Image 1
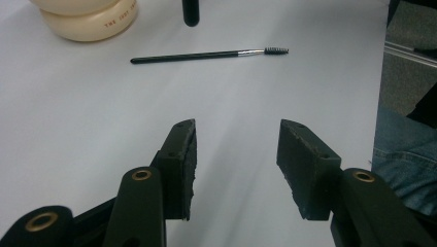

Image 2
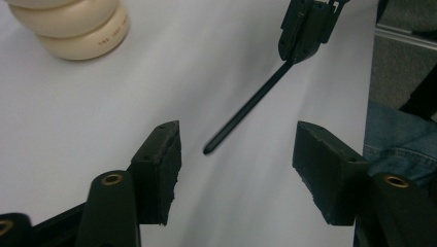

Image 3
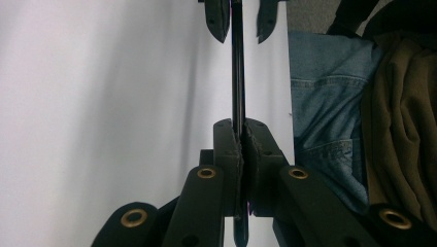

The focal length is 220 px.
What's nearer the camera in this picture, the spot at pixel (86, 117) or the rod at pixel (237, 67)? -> Looks like the rod at pixel (237, 67).
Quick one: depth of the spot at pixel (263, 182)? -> The depth is 7.8 centimeters.
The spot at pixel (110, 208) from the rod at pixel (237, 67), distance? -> They're about 14.0 centimeters apart.
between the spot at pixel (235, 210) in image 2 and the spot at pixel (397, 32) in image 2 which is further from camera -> The spot at pixel (397, 32) in image 2 is the farther one.
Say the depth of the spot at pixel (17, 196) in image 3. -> 16.3 centimeters, roughly.
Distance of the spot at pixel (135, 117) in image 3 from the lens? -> 18.1 centimeters or so.
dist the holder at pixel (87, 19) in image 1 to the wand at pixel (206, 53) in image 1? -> My estimate is 12.4 centimeters.
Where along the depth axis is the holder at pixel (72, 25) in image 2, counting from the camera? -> That's 21.2 centimeters.
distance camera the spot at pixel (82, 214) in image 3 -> Maybe 16.2 centimeters.
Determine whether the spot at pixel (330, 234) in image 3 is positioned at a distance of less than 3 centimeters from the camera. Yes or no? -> no
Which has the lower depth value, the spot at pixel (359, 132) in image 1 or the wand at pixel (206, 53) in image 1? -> It looks like the spot at pixel (359, 132) in image 1 is nearer.
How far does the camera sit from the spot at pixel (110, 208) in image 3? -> The depth is 16.3 centimeters.
